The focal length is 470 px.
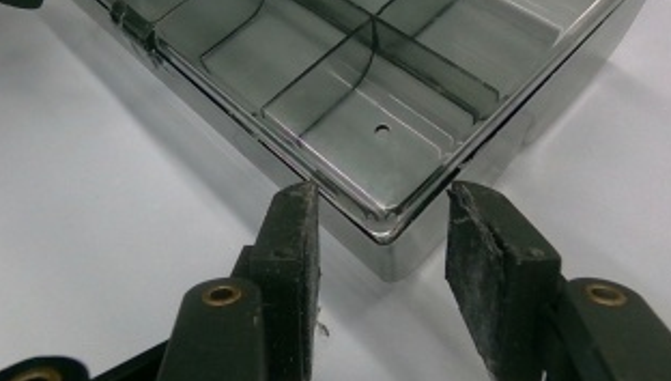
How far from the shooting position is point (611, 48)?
0.155 m

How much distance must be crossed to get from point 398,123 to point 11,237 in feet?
0.462

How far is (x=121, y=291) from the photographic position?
150 millimetres

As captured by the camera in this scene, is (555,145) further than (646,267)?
Yes

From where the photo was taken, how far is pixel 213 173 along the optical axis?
0.166 metres

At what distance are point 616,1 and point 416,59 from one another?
0.057 metres

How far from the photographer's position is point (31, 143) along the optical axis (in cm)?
18.4

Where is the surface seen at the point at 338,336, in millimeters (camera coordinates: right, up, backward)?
(1, -42, -134)

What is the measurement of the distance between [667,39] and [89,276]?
219mm

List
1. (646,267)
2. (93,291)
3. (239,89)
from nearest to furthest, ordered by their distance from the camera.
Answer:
(646,267) < (93,291) < (239,89)

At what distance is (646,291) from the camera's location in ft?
0.420

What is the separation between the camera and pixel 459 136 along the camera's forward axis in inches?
6.15

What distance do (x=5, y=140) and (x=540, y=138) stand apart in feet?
0.660

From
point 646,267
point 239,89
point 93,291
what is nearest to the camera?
point 646,267

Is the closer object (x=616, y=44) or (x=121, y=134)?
(x=616, y=44)

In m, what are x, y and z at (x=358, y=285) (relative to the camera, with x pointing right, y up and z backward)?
(0.007, -0.029, -0.140)

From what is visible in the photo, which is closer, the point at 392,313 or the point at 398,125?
the point at 392,313

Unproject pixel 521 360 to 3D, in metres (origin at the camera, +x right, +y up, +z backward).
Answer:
(0.031, -0.028, -0.075)

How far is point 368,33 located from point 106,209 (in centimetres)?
10.9

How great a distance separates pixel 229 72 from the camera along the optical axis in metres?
0.183

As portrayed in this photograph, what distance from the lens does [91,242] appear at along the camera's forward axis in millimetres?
160

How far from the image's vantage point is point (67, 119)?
187mm

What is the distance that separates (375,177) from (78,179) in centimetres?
10.9
